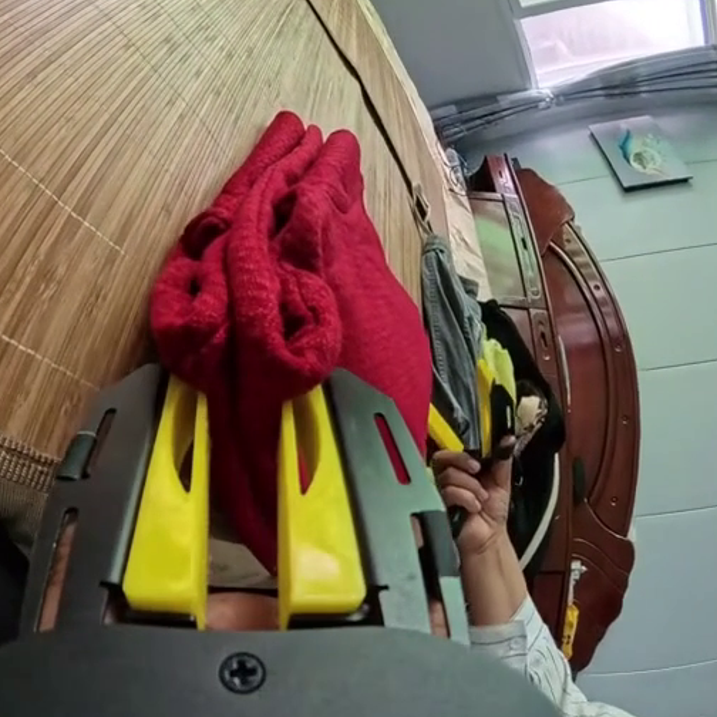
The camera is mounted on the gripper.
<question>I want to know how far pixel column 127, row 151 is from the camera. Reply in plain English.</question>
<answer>I'd estimate 7.6 inches.</answer>
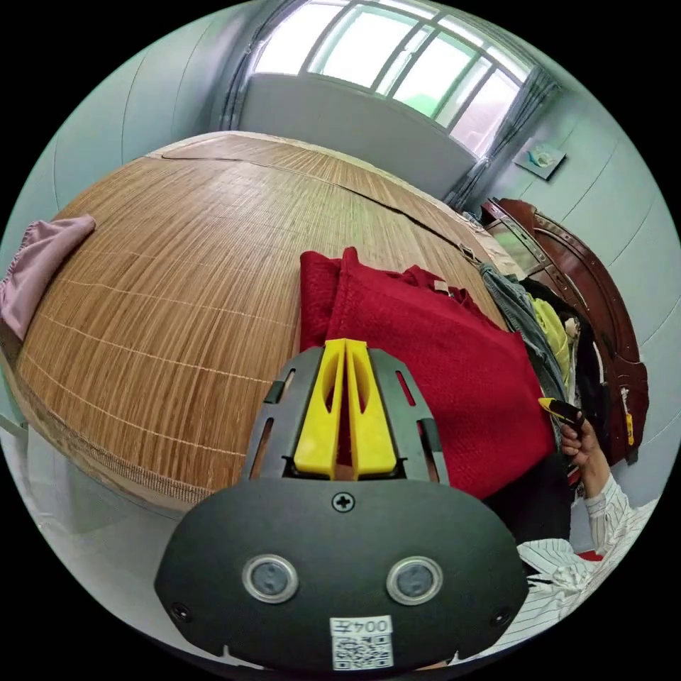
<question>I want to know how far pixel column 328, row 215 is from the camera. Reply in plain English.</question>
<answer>I'd estimate 17.4 inches.</answer>
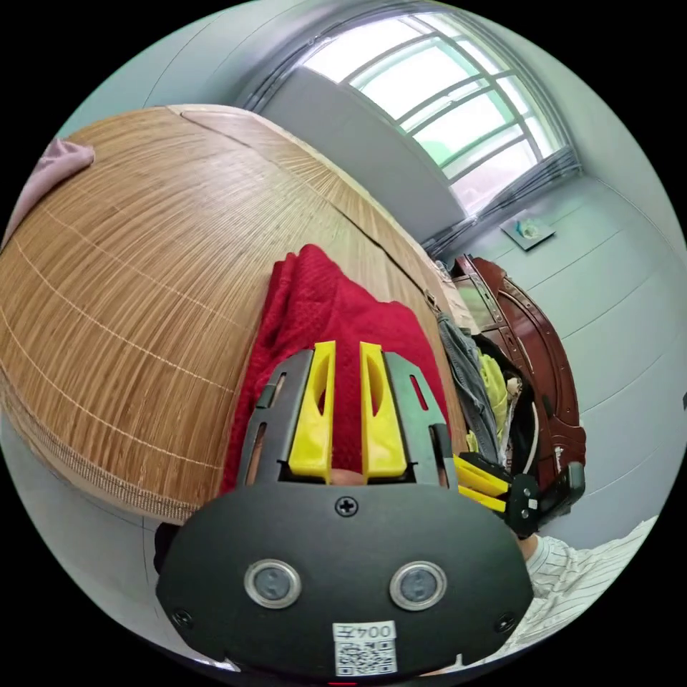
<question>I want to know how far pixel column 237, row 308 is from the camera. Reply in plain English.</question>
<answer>I'd estimate 8.9 inches.</answer>
